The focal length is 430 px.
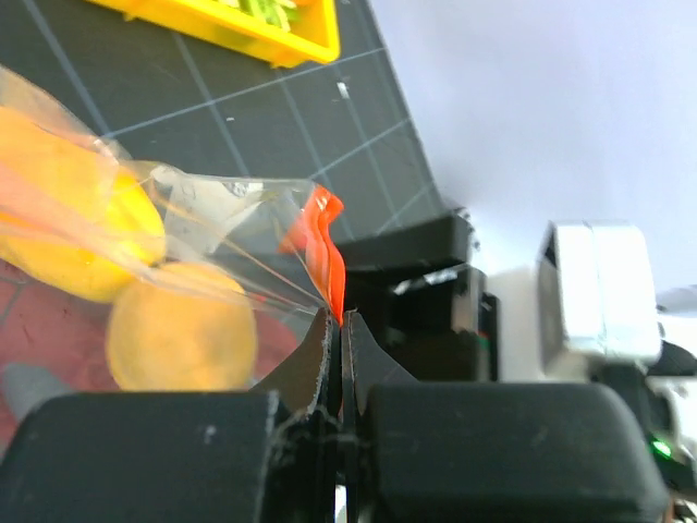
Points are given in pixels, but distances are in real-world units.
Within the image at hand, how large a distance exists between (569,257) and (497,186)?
62.7 cm

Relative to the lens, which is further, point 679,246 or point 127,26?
point 679,246

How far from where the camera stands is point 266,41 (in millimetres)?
399

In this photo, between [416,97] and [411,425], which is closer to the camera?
[411,425]

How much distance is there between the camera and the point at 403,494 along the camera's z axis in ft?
0.097

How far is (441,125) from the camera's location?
0.707 m

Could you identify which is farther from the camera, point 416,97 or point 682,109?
point 416,97

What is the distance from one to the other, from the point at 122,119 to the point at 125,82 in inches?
1.24

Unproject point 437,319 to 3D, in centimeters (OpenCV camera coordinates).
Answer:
(3.9, 2.5, 19.3)

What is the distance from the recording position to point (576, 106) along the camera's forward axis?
1.937ft

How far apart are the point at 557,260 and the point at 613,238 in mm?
17

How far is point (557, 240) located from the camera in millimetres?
131

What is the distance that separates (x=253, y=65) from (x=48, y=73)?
0.194 m

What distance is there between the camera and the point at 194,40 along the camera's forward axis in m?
0.389

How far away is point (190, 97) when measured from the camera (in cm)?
38.1

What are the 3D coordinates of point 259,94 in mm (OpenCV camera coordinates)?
(-93, -176, 443)

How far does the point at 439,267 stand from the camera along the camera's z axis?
0.570 feet
